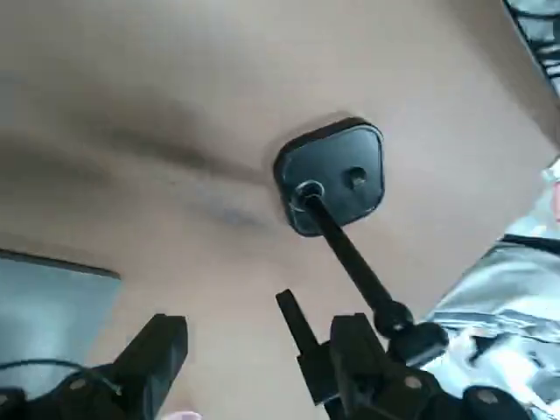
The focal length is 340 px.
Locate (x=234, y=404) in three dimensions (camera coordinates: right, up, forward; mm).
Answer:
(-83, -330, 580)

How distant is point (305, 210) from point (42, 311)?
0.929 feet

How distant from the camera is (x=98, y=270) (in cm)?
33.8

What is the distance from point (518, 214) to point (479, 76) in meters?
0.30

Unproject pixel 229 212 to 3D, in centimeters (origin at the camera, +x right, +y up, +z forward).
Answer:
(-5.7, 0.2, 36.1)

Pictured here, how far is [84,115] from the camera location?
0.866ft

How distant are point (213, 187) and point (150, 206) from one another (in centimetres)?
6.3

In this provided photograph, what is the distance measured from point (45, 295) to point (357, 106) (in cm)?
36.0

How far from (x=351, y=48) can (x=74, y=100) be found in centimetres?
23.8

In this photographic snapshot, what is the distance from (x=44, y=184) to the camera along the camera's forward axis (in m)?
0.28

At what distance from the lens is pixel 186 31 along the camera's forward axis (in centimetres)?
25.7

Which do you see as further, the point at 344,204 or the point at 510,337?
the point at 510,337

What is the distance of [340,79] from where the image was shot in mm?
324

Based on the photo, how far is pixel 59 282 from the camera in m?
0.32

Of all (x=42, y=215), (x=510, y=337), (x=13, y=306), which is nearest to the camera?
(x=42, y=215)

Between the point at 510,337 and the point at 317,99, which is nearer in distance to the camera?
the point at 317,99

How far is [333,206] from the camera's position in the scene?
387mm

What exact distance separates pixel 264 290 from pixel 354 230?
0.470 feet

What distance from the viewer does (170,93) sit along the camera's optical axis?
0.28 meters

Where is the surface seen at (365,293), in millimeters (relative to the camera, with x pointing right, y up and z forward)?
(62, -60, 255)

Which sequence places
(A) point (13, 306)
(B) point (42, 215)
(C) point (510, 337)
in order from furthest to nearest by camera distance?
(C) point (510, 337), (A) point (13, 306), (B) point (42, 215)

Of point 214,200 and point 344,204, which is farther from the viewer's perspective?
point 344,204

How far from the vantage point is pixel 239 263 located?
16.02 inches
